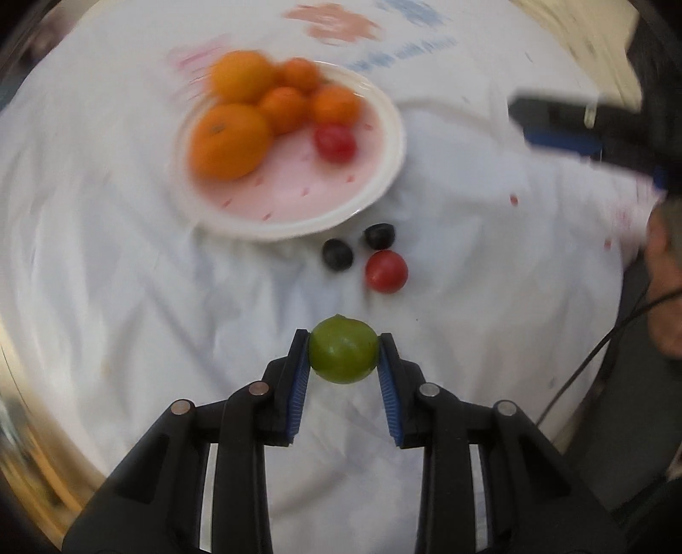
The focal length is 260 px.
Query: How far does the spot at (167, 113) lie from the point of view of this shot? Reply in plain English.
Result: From where the picture was taken, the spot at (167, 113) is about 19.1 centimeters away.
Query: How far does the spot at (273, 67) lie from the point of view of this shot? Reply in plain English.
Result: From where the picture was taken, the spot at (273, 67) is about 17.9 centimeters away.
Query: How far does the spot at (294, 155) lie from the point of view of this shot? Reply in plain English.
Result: From where the picture was taken, the spot at (294, 155) is about 20.9 centimeters away.
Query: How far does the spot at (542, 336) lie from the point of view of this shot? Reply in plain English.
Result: From where the picture was taken, the spot at (542, 336) is about 20.1 centimeters away.
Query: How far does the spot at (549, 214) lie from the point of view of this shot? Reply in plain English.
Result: From where the picture was taken, the spot at (549, 214) is about 22.4 centimeters away.
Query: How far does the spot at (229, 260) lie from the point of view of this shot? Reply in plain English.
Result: From where the picture was taken, the spot at (229, 260) is about 18.0 centimeters away.
